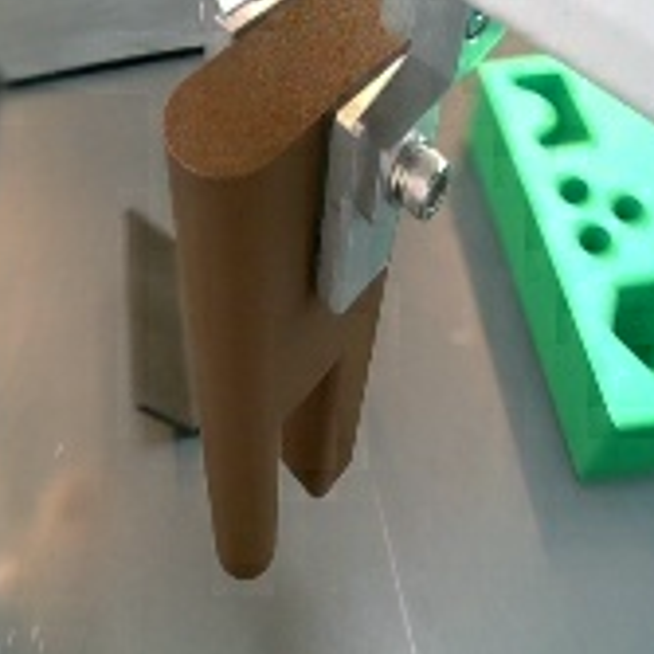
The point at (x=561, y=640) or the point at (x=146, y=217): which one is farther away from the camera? the point at (x=146, y=217)
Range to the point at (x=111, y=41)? ~521 mm
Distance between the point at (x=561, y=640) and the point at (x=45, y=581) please ~275 mm
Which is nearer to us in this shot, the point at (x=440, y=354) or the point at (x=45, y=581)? the point at (x=45, y=581)
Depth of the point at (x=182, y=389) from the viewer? ~367 mm
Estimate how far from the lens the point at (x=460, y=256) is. ~441 mm
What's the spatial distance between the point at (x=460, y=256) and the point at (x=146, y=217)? ~228 mm
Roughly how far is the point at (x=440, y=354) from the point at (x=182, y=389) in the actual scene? ~164 mm
